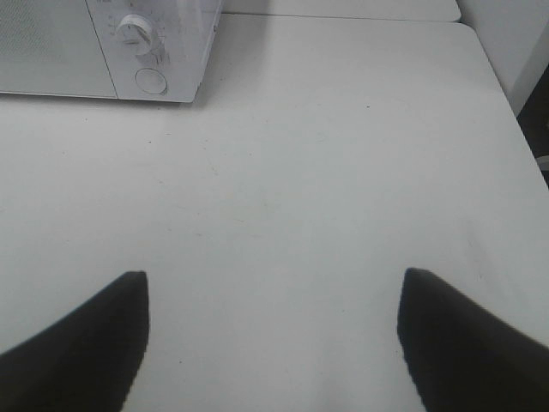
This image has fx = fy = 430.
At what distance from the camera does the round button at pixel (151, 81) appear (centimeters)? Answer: About 50.1 centimeters
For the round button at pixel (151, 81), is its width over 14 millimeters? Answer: Yes
